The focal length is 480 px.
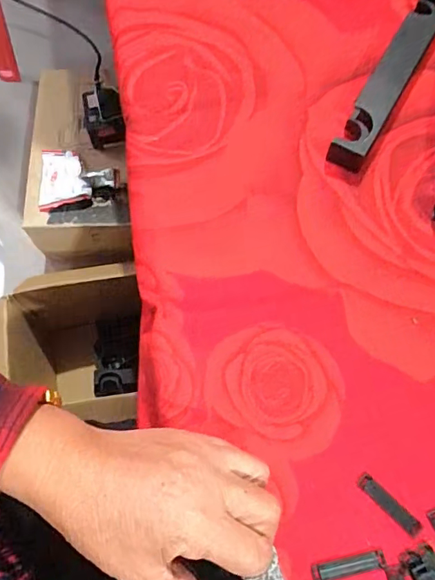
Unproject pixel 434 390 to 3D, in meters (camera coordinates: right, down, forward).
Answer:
(0.151, 0.070, 0.335)

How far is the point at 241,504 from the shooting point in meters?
0.259

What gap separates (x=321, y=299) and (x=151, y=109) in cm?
23.2

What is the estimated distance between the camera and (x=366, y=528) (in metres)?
0.300

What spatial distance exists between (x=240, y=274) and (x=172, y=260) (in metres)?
0.055

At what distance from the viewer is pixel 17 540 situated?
34.4 cm

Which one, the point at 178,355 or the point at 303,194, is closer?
the point at 178,355

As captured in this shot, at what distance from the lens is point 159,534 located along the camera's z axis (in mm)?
239

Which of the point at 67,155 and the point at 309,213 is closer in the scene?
the point at 309,213

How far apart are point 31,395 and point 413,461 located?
24.5 centimetres

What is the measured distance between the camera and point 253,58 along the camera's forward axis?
46.3cm

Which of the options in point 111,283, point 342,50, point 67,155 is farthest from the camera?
point 67,155

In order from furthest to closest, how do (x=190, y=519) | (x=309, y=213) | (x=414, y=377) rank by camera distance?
(x=309, y=213)
(x=414, y=377)
(x=190, y=519)

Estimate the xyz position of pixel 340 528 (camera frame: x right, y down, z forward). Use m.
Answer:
(0.078, 0.151, 0.301)

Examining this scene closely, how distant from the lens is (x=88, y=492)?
0.810 ft

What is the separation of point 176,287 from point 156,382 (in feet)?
0.252

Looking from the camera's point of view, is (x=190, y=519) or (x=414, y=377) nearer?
(x=190, y=519)

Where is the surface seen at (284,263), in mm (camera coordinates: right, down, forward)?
(52, -20, 381)

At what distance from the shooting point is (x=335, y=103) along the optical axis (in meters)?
0.442

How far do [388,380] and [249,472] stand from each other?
125 millimetres

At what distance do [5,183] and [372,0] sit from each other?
3.009 feet

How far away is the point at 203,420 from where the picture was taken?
329 mm

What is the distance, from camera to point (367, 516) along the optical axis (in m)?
0.303
